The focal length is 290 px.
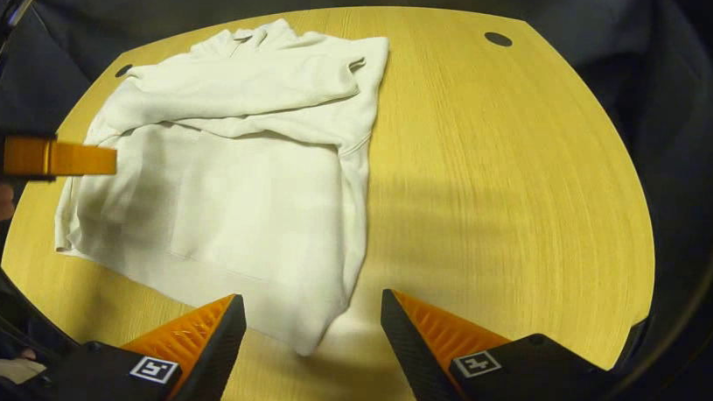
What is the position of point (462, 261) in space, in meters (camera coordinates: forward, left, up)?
(0.228, -0.093, -0.061)

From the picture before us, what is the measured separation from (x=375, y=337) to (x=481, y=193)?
0.575 feet

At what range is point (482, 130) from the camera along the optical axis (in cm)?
29.2

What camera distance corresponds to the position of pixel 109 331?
7.16 inches

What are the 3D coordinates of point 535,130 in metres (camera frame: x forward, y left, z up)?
(0.289, -0.229, 0.090)

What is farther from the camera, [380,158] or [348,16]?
[348,16]

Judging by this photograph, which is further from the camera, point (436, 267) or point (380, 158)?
point (380, 158)

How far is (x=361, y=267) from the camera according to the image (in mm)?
231

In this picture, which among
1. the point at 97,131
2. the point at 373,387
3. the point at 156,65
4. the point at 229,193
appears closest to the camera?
the point at 373,387

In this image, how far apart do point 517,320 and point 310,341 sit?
6.98 inches

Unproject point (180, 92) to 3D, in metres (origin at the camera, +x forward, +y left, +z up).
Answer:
(0.337, 0.266, 0.187)

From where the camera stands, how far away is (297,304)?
0.676 feet

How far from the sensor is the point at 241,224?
0.241 m

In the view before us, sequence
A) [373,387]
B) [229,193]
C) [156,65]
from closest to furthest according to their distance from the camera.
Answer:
[373,387] < [229,193] < [156,65]

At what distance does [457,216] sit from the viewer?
0.247 meters

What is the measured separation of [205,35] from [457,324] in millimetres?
724

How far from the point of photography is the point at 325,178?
0.256 metres

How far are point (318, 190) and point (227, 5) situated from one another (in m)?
0.595

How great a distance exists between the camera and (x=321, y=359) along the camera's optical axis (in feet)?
0.634

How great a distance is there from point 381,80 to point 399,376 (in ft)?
1.223

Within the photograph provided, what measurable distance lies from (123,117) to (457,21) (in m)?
0.659

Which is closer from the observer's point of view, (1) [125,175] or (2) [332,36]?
(1) [125,175]

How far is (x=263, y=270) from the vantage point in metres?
0.221
